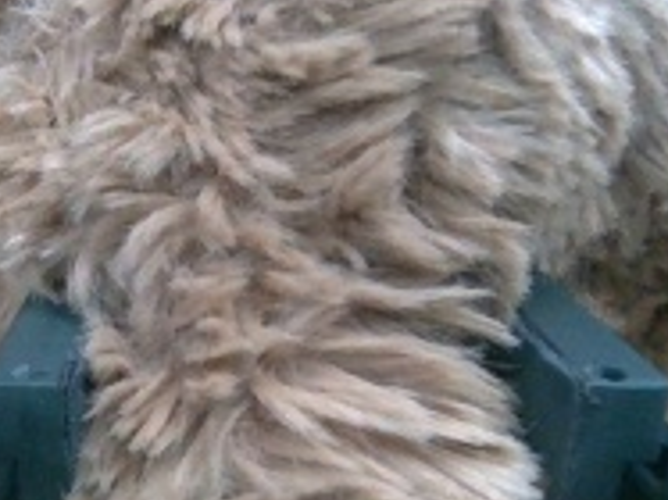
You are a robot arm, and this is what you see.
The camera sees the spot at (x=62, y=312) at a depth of 7.9 centimeters.
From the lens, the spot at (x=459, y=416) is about 7.9 centimeters away.
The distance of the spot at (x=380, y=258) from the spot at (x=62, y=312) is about 3.3 centimeters.
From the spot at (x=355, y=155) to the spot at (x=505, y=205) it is 1.6 centimeters.
